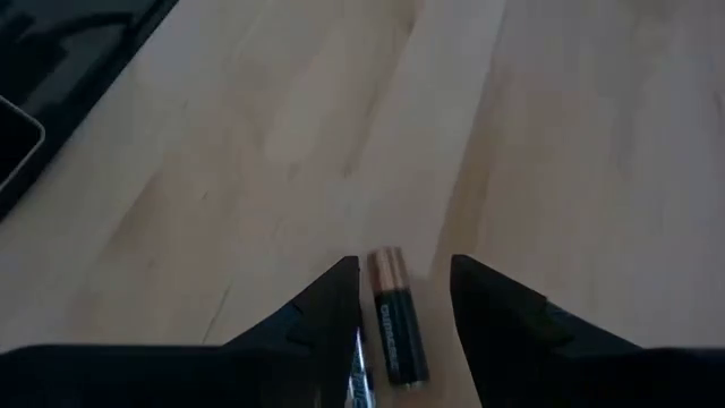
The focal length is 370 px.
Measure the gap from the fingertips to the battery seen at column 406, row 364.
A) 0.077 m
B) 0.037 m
B
